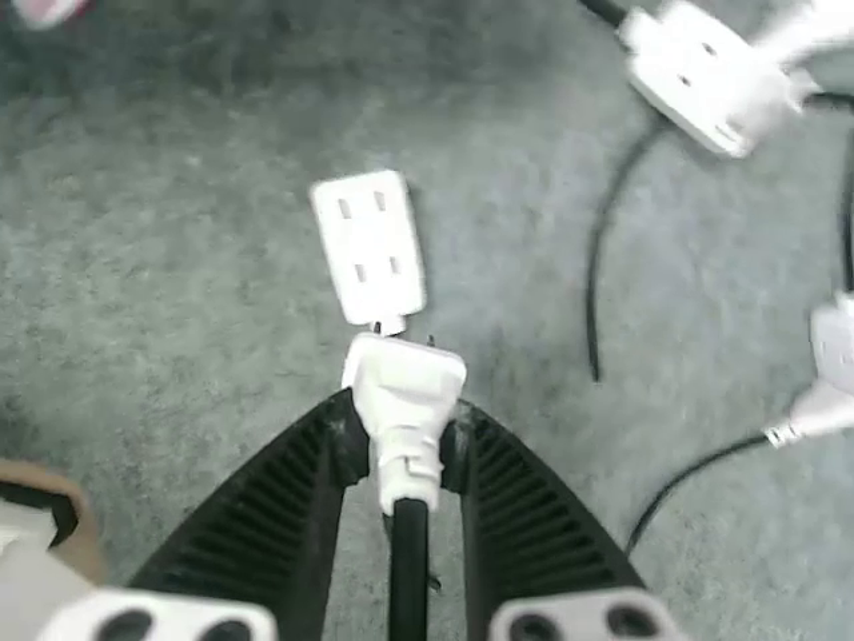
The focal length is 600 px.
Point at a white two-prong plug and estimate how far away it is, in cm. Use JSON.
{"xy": [400, 401], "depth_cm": 11.5}
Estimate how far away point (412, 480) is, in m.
0.106
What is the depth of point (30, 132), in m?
0.187
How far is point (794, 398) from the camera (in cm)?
28.7
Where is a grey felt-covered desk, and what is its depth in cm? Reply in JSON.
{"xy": [162, 269], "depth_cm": 20.6}
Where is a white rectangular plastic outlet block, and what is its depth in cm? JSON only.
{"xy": [368, 249], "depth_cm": 20.2}
